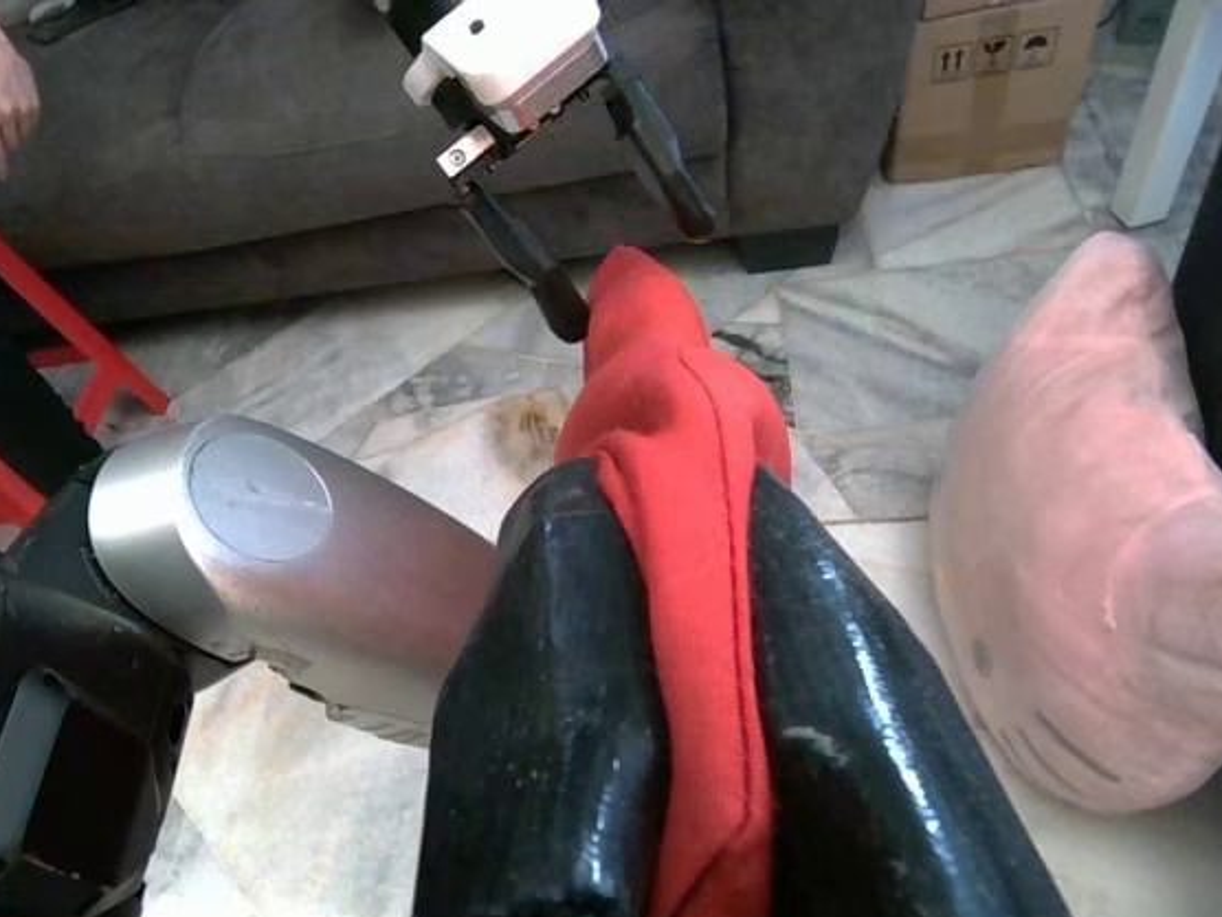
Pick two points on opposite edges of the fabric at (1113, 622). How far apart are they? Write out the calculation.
Physical size: about 37.9 cm
Endpoints: (1027, 317), (1165, 801)
Size in pixels = sqrt((1165 - 1027)^2 + (801 - 317)^2) = 503 px
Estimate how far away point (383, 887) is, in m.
0.852
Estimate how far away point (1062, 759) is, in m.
0.664
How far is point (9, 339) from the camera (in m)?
0.959
